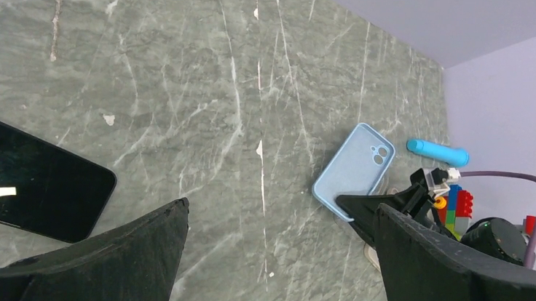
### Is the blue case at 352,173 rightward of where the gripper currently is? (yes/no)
Yes

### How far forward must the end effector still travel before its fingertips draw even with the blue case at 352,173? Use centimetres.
About 23.0 cm

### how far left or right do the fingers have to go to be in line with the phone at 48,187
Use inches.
8.0 in to the left

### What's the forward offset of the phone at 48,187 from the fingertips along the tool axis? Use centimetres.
About 7.3 cm

